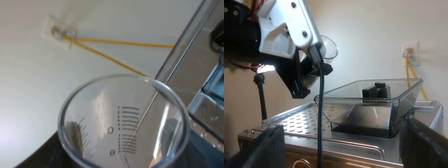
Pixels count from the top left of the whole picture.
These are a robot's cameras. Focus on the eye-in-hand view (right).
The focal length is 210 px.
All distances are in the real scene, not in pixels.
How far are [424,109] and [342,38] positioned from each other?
0.893 metres

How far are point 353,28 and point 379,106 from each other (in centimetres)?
95.3

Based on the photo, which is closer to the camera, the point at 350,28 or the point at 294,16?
the point at 294,16

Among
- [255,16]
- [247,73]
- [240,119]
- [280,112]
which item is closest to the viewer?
[255,16]

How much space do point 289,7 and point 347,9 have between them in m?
0.977

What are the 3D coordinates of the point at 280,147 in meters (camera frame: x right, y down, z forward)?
(-0.028, 0.029, 0.104)

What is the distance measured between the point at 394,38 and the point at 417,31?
0.111m

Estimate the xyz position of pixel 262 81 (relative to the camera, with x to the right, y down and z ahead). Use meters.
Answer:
(-0.396, -0.033, 1.114)

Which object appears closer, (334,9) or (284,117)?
(284,117)

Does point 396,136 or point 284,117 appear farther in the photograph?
point 284,117

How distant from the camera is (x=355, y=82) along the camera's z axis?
1.435ft

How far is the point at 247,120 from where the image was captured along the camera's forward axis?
6.081 feet

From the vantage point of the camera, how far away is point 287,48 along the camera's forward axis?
294 millimetres

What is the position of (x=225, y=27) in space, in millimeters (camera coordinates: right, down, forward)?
(-136, -72, 258)

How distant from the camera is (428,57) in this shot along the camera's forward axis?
1006 millimetres

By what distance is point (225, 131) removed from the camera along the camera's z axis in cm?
208.2

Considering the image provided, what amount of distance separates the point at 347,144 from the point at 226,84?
1.927m

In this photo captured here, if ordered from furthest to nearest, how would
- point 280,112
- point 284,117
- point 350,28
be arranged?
1. point 280,112
2. point 350,28
3. point 284,117

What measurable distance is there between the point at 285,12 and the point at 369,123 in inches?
7.13

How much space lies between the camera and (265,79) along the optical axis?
5.210ft

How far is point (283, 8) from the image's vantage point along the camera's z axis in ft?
0.850

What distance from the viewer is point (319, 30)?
1.290 m

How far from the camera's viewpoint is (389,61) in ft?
3.600
